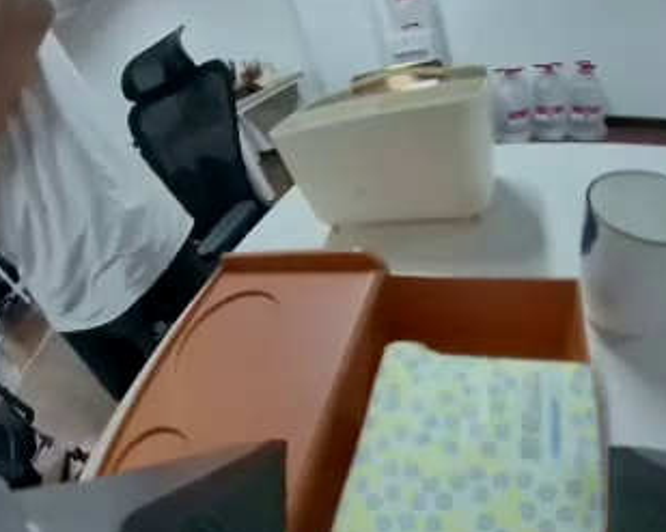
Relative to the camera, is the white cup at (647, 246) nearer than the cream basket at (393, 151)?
yes
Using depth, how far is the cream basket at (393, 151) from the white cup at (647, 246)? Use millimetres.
Looks like 220 mm.
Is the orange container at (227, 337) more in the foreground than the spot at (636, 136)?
yes
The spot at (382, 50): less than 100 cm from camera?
no
